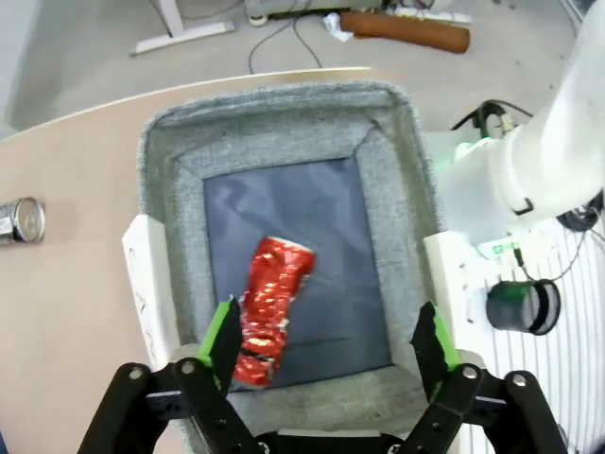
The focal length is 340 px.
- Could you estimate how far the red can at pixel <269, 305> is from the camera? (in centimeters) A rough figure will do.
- Around 25 cm
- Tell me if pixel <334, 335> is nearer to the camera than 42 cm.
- Yes
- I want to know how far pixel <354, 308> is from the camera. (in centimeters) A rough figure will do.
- Around 27 cm
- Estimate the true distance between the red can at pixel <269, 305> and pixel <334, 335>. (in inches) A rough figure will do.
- Around 2 in
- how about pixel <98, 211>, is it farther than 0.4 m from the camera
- No
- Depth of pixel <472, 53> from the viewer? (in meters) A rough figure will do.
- Around 1.40 m
